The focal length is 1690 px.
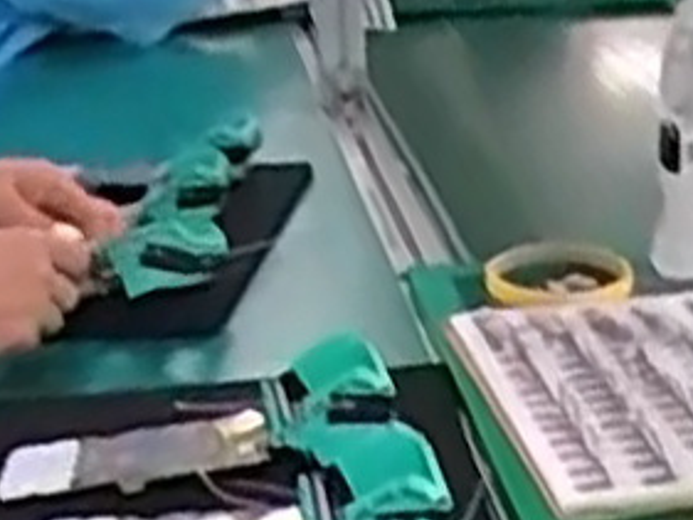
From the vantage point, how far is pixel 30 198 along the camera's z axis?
1.161 meters

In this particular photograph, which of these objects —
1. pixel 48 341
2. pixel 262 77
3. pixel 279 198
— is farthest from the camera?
pixel 262 77

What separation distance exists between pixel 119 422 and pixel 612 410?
0.269 meters

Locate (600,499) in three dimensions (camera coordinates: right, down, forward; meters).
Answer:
(0.119, 0.112, 0.787)

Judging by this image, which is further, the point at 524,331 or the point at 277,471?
the point at 524,331

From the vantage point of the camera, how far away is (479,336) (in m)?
1.003

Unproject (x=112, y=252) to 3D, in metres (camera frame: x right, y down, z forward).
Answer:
(-0.159, -0.005, 1.161)

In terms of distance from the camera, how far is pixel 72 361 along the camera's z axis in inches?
44.34

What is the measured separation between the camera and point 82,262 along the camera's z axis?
1.156 metres

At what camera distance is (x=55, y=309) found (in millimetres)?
1132

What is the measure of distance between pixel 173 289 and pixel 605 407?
15.97 inches

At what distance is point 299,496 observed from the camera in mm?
788

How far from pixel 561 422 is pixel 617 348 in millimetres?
109

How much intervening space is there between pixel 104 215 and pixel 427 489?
541 mm

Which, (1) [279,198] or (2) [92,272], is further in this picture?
(1) [279,198]

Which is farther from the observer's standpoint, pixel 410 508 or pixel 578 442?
pixel 578 442

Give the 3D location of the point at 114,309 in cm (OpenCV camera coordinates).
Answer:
(-15.6, 3.3, 115.4)

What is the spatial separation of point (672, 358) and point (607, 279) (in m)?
0.160

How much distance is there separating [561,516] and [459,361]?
23.8 cm

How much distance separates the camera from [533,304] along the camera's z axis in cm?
103.3

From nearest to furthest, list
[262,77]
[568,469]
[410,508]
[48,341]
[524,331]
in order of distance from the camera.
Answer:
[410,508] < [568,469] < [524,331] < [48,341] < [262,77]

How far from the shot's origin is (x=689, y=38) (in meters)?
1.052

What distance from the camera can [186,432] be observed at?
0.888m
